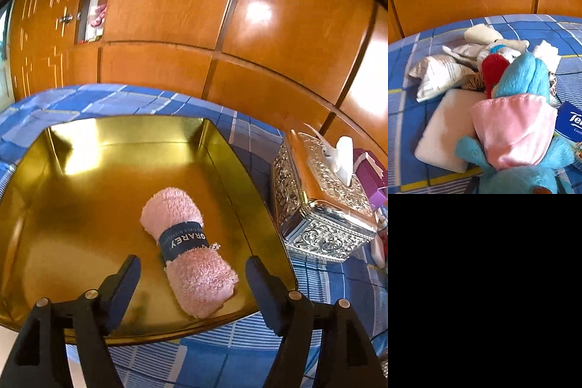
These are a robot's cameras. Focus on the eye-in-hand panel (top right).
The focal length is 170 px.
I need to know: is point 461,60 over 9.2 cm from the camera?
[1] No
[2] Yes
2
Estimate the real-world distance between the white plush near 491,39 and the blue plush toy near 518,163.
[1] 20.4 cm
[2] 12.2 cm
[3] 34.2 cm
1
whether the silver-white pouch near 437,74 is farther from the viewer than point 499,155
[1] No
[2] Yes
2
